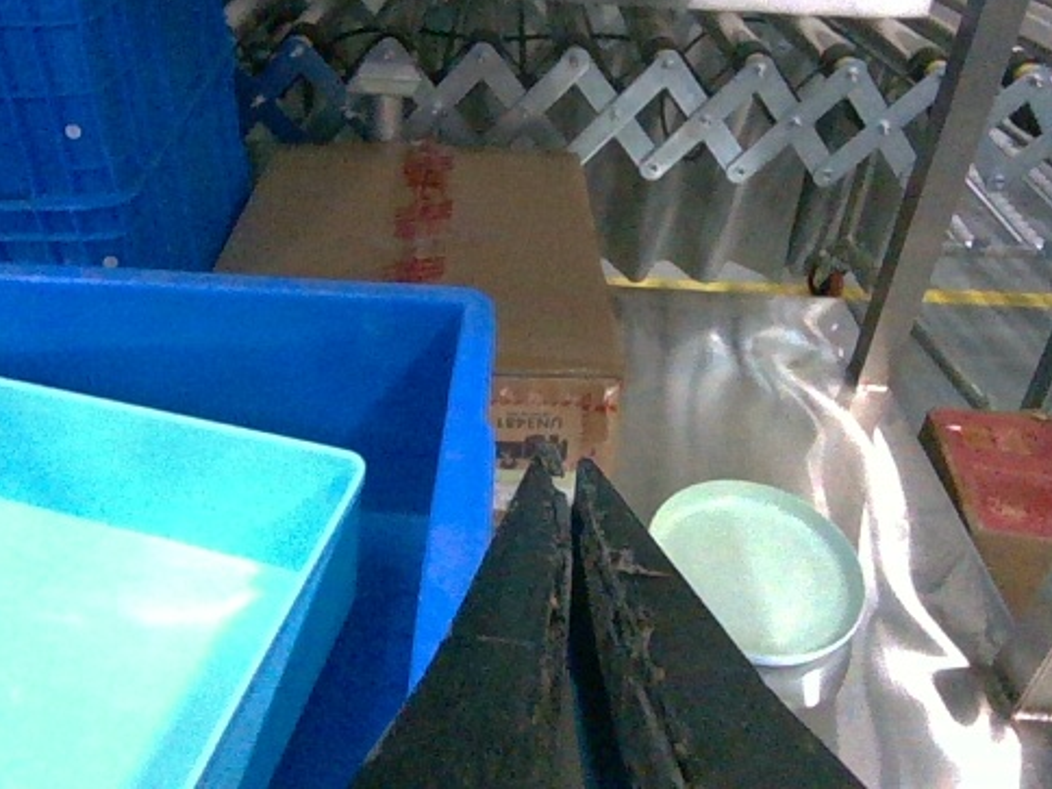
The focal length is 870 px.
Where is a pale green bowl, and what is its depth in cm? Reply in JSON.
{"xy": [761, 570], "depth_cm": 78.5}
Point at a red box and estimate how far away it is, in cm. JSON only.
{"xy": [1031, 483], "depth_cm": 95.6}
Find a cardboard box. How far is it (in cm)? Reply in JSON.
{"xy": [433, 257], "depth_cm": 87.2}
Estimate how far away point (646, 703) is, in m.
0.066
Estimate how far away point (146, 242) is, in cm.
69.9
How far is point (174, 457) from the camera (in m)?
0.508
